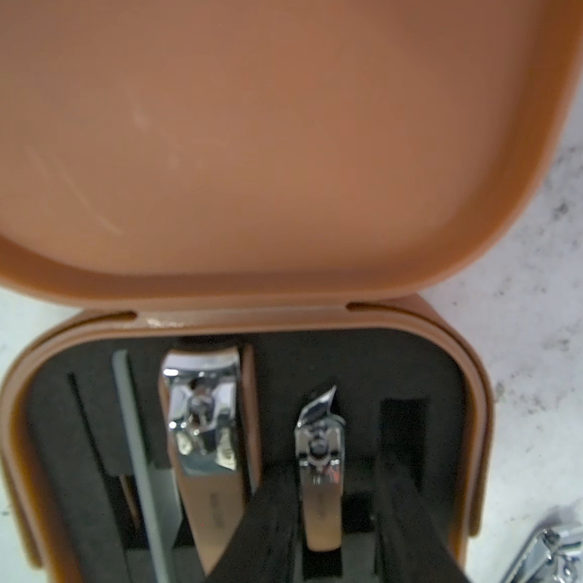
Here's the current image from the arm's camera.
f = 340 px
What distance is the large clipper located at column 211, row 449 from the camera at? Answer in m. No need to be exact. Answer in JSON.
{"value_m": 0.07}
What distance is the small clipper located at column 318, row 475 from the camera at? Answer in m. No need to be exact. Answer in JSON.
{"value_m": 0.08}
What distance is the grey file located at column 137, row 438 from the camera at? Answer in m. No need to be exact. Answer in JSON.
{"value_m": 0.08}
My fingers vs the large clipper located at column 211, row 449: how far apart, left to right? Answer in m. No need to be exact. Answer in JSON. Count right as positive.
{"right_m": -0.03}
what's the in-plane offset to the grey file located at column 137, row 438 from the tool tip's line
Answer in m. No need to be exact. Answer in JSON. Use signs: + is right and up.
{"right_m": -0.05, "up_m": 0.02}
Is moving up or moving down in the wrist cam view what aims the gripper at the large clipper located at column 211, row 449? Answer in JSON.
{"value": "up"}
